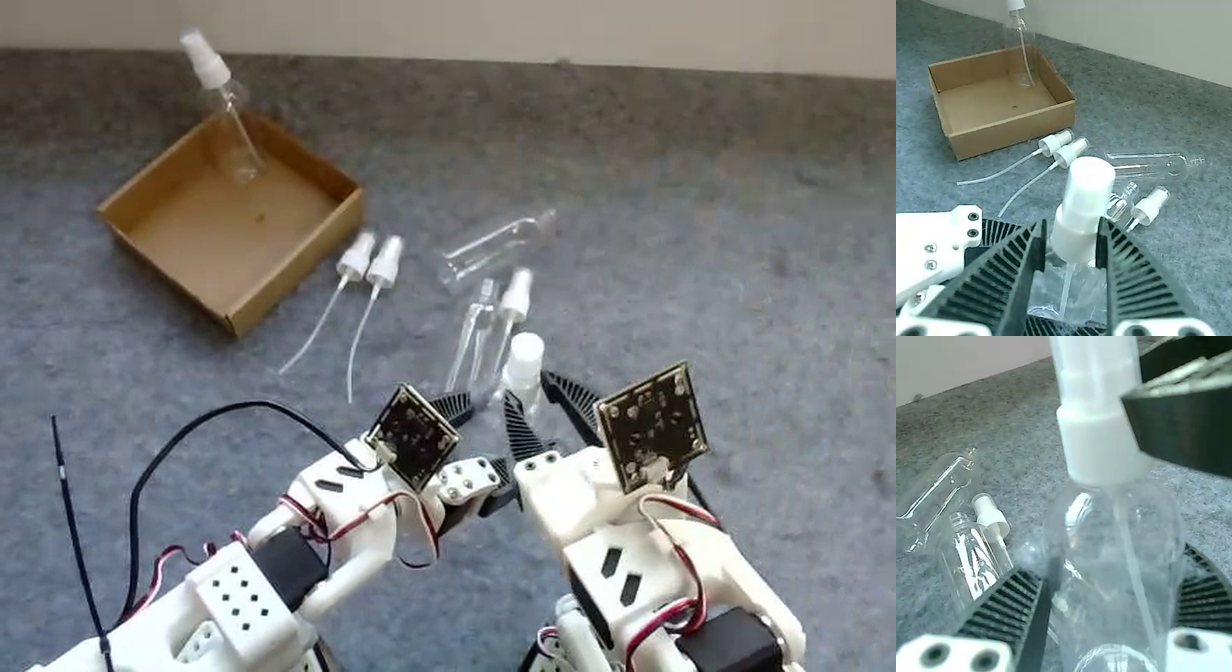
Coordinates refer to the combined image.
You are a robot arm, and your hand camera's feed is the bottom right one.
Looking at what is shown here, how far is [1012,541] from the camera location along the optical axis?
25.8cm

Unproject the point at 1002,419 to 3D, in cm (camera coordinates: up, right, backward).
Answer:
(10.5, -7.6, -39.8)

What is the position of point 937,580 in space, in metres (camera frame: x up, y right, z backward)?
(-0.055, -0.092, -0.234)

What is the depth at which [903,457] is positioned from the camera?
1.130 feet

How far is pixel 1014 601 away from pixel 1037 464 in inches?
9.56

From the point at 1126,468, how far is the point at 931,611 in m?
0.193

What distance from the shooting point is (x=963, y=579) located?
23.4cm

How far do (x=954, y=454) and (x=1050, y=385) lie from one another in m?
0.197

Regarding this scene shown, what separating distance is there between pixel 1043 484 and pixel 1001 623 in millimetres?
223

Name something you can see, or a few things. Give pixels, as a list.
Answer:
- clear bottle [1112, 545]

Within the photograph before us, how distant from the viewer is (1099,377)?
0.066 meters

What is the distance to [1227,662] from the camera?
0.067 m

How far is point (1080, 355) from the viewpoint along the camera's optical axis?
0.213 ft

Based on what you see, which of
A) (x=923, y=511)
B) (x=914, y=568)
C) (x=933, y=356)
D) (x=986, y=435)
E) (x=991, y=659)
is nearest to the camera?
(x=991, y=659)

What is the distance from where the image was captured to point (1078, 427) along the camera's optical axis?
0.070 m

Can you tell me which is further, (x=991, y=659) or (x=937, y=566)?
(x=937, y=566)

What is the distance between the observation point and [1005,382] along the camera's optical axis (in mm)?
477

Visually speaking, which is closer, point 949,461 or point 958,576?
point 958,576
